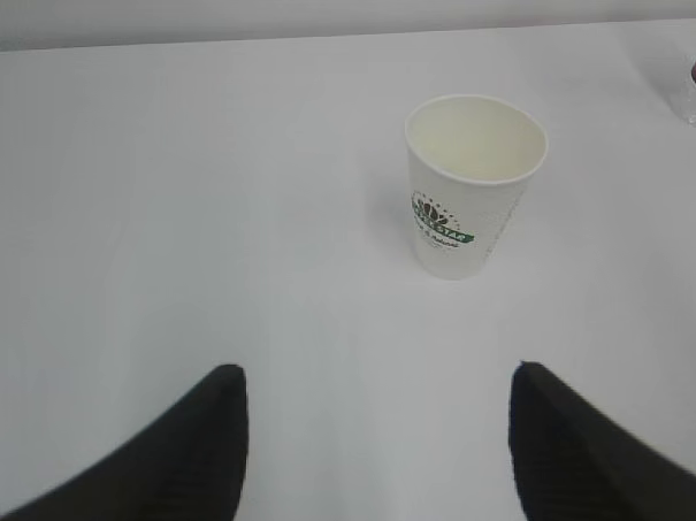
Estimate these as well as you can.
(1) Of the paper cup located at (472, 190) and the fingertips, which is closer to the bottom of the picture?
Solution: the fingertips
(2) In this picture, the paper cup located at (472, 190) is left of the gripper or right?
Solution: right
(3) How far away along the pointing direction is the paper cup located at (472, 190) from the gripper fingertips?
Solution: 0.231 meters
